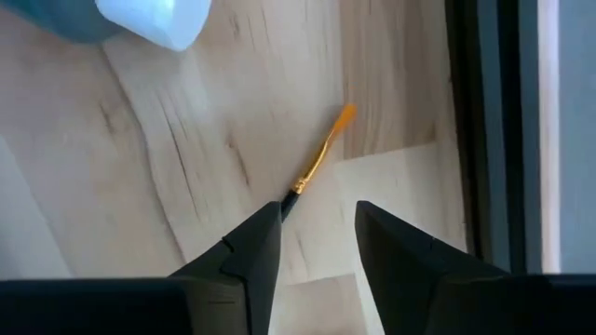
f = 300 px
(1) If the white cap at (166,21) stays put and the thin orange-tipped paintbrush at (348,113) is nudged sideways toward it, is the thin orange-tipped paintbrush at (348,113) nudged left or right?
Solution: left
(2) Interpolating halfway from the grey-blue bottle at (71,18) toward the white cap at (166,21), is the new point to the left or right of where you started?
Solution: right
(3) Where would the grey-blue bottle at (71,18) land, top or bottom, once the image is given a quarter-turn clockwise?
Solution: top
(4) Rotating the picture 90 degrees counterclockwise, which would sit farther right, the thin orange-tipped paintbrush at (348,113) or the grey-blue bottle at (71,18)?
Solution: the thin orange-tipped paintbrush
